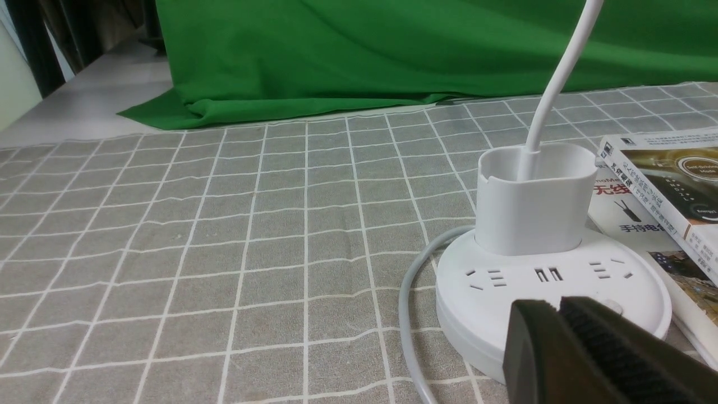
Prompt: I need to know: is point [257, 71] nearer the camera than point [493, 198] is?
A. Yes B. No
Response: B

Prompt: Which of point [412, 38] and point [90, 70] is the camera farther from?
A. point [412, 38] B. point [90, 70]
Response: B

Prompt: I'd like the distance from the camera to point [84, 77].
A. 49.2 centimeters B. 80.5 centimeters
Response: B

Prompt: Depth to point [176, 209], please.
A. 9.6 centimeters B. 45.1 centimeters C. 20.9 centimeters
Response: B

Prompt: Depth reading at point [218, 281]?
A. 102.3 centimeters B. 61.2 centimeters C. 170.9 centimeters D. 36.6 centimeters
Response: D

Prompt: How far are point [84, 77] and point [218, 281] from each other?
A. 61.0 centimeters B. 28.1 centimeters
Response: A

